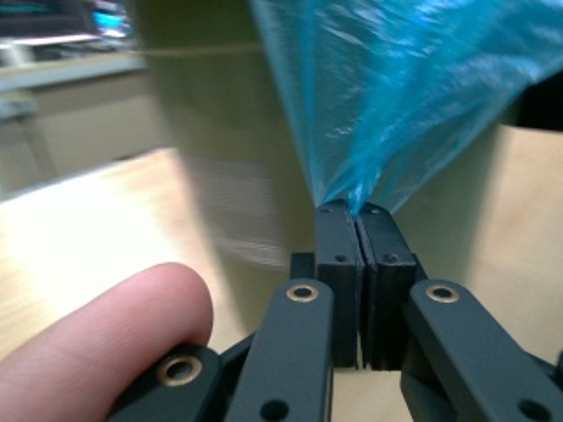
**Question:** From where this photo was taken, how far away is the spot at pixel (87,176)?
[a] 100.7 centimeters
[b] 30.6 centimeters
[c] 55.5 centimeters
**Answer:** c

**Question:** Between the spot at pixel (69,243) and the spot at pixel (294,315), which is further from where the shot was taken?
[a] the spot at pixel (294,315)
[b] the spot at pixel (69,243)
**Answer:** b

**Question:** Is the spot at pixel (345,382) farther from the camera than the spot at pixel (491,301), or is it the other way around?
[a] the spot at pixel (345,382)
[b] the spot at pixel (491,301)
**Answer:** b

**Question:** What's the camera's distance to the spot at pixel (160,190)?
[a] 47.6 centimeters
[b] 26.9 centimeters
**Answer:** a

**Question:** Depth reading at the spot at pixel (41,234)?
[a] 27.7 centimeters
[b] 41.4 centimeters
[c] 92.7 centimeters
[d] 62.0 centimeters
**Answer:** b

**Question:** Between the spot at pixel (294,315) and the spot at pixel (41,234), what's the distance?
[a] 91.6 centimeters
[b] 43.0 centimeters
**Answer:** b

